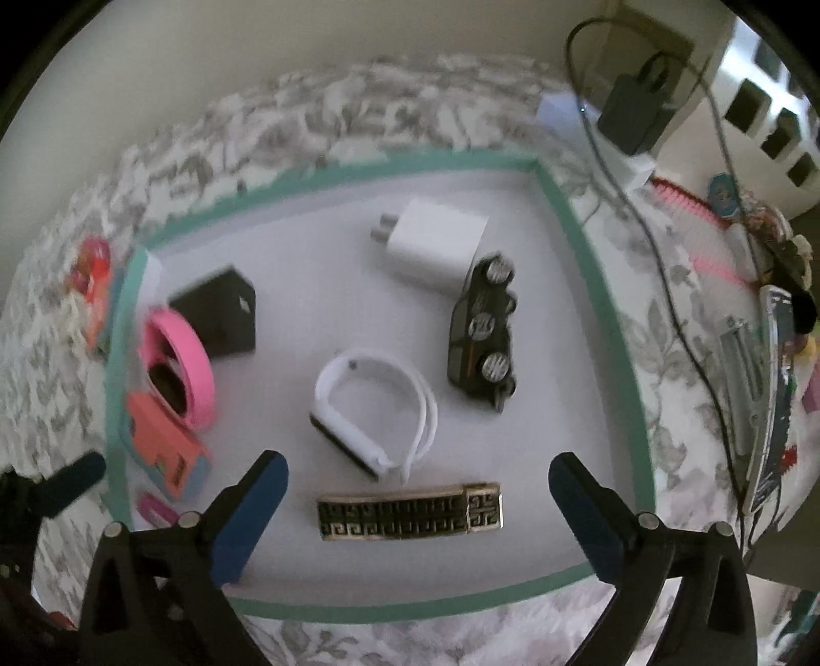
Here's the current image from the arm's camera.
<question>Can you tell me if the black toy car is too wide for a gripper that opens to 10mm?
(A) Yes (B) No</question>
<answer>(A)</answer>
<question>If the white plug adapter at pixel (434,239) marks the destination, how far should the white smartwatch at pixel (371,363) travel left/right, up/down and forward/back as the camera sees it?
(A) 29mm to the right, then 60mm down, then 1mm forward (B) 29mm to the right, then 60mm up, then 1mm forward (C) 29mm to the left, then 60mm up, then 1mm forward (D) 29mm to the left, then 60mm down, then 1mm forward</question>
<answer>(B)</answer>
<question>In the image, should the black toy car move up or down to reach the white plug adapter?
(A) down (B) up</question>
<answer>(B)</answer>
